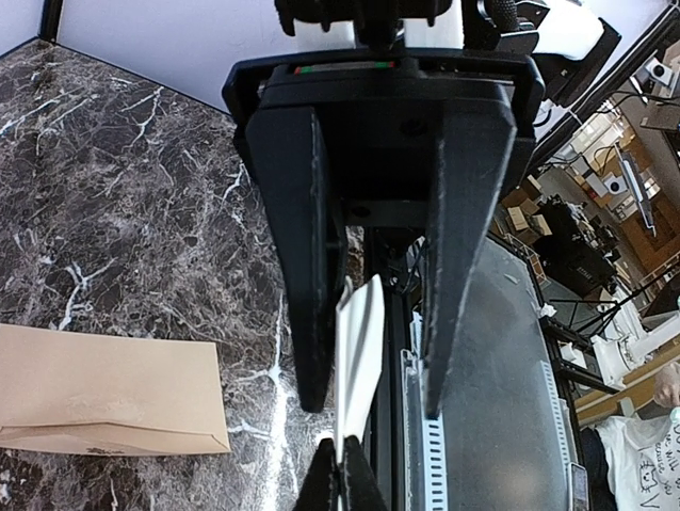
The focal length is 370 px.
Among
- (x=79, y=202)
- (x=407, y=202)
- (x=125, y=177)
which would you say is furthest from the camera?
(x=125, y=177)

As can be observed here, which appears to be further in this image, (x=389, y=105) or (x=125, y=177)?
(x=125, y=177)

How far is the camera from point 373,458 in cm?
35.8

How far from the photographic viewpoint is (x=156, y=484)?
235 millimetres

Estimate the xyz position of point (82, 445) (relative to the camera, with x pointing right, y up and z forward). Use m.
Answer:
(-0.208, -0.154, 0.218)

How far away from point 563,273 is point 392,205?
148.41 inches

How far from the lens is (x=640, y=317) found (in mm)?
3082

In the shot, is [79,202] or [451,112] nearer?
[451,112]

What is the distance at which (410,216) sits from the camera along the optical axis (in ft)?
0.454

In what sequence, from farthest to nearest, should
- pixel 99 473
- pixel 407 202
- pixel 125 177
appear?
pixel 125 177 > pixel 99 473 > pixel 407 202

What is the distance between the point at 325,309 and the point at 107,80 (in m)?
0.615

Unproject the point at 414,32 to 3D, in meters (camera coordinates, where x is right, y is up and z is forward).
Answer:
(0.026, 0.078, 0.110)

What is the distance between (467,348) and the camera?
0.559m

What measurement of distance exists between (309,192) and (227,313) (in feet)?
1.030

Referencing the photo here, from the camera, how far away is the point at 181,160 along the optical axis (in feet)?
1.518

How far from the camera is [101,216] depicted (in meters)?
0.348

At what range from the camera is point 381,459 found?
36.1cm

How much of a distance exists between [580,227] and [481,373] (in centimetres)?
332.4

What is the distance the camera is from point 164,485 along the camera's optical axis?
0.239m

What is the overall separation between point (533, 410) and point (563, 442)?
0.117 m

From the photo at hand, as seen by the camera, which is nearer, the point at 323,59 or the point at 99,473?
the point at 323,59

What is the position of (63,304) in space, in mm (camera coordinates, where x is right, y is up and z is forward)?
(-259, -46, 274)

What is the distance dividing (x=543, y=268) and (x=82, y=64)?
366.6 centimetres
